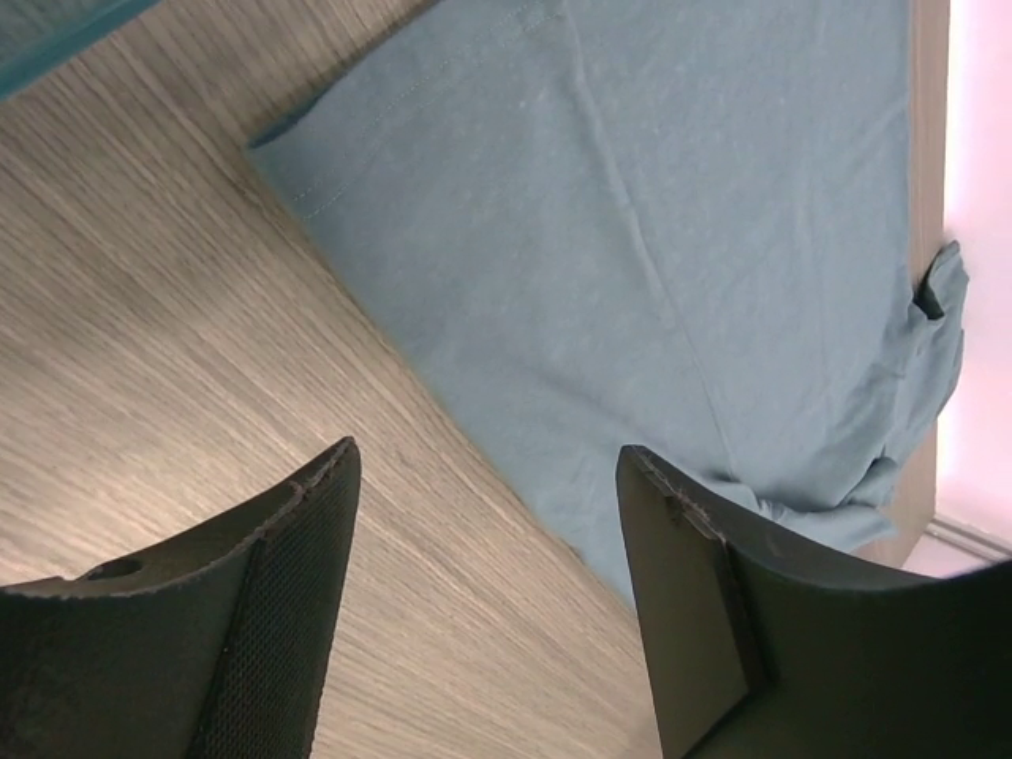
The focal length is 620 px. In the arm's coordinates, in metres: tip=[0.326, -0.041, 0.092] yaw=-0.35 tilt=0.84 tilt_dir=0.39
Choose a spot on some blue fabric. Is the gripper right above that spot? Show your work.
Blue fabric: pixel (617, 220)
Where the gripper would land: (340, 373)
Error right in the picture ≈ 0.130 m
Error up in the picture ≈ 0.042 m
Picture right, in the arm's axes = (cos(yaw), sin(yaw)) = (cos(-0.35), sin(-0.35)) = (0.939, -0.343)
Picture up, in the arm's axes = (-sin(yaw), cos(yaw)) = (0.343, 0.939)
Move = error right * picture right + error up * picture up = 0.130 * (0.939, -0.343) + 0.042 * (0.343, 0.939) = (0.136, -0.005) m
New position = tip + move = (0.326, -0.041) + (0.136, -0.005) = (0.462, -0.046) m
Length of the move = sqrt(0.136^2 + (-0.005)^2) = 0.136 m
Lined up (within 0.02 m)? 0.136 >= 0.02, so no
